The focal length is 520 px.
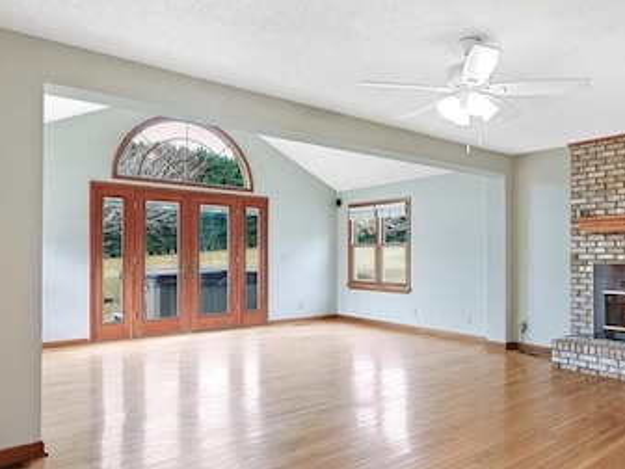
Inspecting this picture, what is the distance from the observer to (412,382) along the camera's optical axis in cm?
479

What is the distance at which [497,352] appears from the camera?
20.0 ft

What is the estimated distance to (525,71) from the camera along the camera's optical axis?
3.44 metres

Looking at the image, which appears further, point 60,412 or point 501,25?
point 60,412

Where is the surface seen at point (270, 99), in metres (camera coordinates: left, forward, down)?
(0.30, 4.44, -1.09)

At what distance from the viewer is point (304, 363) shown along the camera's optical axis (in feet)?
19.0

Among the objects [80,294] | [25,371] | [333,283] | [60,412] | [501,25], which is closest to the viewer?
[501,25]

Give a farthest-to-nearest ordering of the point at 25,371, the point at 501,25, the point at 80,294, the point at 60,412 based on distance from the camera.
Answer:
the point at 80,294 > the point at 60,412 > the point at 25,371 > the point at 501,25

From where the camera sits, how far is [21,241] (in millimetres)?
3380

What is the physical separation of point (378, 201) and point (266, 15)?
20.0 feet

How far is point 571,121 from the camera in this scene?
4.67 metres

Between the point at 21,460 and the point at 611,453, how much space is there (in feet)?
11.4

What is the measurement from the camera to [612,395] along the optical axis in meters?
4.05

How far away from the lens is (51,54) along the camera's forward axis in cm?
354

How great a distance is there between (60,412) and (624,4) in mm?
4637

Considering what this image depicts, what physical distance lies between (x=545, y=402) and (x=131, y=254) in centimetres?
603

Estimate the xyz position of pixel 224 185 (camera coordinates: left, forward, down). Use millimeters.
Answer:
(1307, 8653, -759)

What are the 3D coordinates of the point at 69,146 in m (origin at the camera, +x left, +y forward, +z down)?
(3.03, 7.44, -1.12)

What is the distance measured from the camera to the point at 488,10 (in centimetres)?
265

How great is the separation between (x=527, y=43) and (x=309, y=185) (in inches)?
261

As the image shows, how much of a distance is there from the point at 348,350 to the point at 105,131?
174 inches

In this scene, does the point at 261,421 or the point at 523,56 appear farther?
the point at 261,421

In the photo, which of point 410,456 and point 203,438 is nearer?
point 410,456
